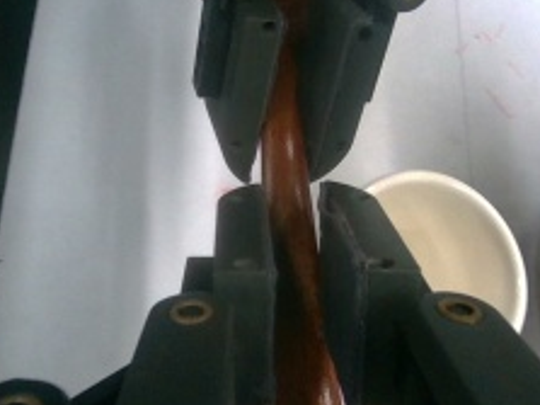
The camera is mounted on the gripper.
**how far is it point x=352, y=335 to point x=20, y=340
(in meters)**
It comes to 0.152 m.

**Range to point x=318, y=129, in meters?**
It's roughly 0.110 m from the lens.

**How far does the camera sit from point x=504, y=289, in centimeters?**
Its depth is about 16.2 cm.

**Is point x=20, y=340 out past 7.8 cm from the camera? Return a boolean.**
True

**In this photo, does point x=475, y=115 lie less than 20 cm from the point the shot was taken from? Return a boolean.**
False

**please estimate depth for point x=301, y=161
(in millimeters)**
Close to 107 mm.

